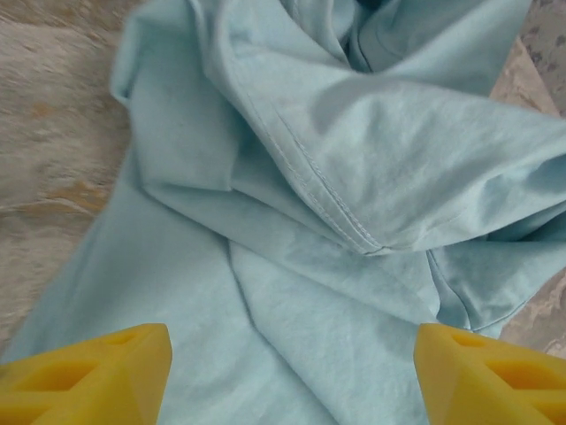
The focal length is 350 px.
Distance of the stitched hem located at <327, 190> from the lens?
13.1 cm
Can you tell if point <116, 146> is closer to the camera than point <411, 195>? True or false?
false
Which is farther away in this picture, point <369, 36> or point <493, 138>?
point <369, 36>
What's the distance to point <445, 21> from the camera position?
16.6 cm
